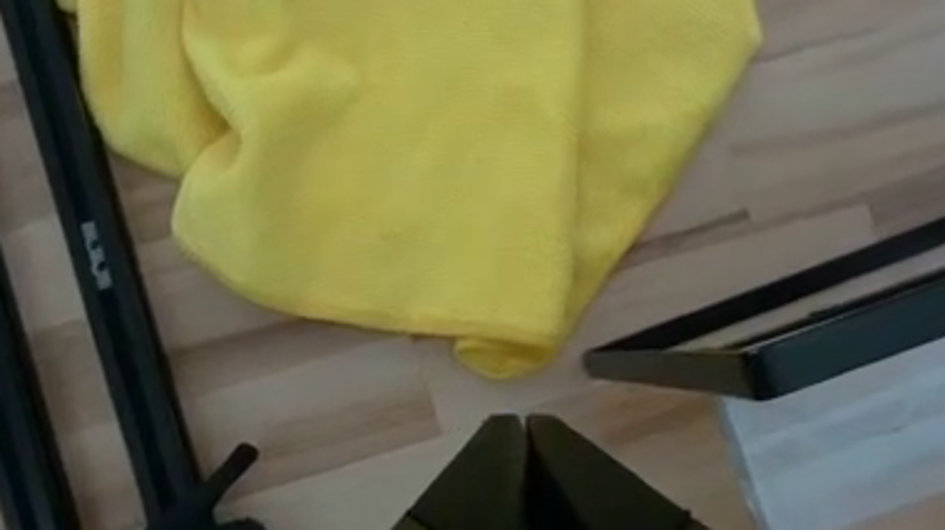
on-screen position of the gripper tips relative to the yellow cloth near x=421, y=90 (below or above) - Below
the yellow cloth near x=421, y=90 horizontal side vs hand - Left
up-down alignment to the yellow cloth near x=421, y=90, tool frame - Up 1.2 in
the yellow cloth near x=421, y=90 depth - 13.4 in
